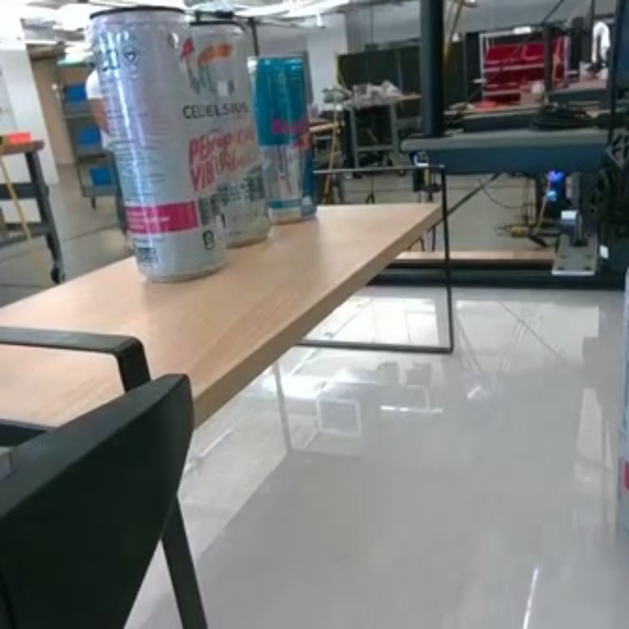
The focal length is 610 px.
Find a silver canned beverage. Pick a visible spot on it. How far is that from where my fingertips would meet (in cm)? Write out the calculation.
Where the fingertips would meet: at (424, 402), depth: about 11.0 cm
Silver canned beverage: at (171, 141), depth: about 35.2 cm
Forward = object depth - fingertip depth = 35.2 - 11.0 = 24.2 cm
Right of the fingertips: about -12.4 cm
Down from the fingertips: about -10.9 cm
Total distance = sqrt(forward^2 + right^2 + down^2) = sqrt(24.2^2 + (-12.4)^2 + (-10.9)^2) = 29.3 cm
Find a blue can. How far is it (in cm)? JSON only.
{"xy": [280, 104], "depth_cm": 49.6}
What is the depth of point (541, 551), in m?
0.341
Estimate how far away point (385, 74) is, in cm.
397.6
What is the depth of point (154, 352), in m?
0.275
